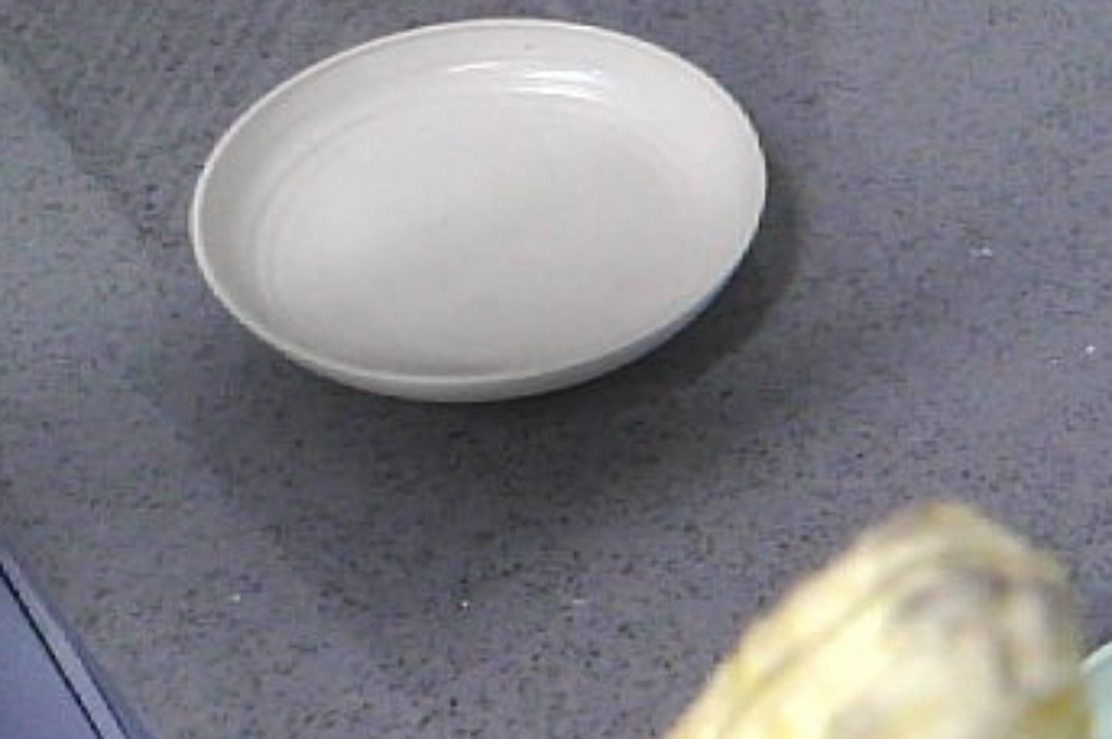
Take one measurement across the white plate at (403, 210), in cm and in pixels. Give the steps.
Physical span ≈ 19.3 cm
Endpoints: (192, 210), (760, 210)
Apparent span = 760 − 192 = 568 px
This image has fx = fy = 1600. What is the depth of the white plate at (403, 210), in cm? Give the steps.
Distance from the camera = focal length × physical span / apparent span = 1600 × 19.3 / 568 = 54.4 cm
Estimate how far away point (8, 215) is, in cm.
59.9
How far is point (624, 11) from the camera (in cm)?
66.7
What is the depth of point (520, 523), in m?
0.490
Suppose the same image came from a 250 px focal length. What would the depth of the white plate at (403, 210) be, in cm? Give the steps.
Distance from the camera = focal length × physical span / apparent span = 250 × 19.3 / 568 = 8.5 cm
